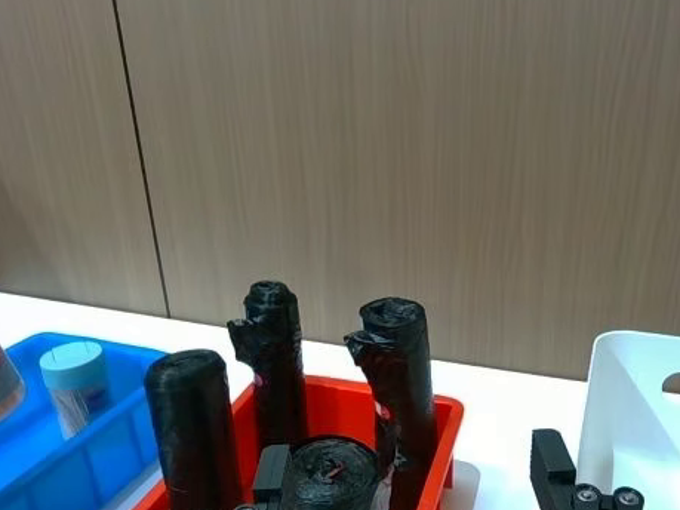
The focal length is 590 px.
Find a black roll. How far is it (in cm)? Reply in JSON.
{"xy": [185, 383], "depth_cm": 31.8}
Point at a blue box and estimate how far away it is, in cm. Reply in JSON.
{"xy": [11, 487], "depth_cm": 36.7}
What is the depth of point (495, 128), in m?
0.55
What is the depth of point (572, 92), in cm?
52.0
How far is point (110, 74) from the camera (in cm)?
65.9
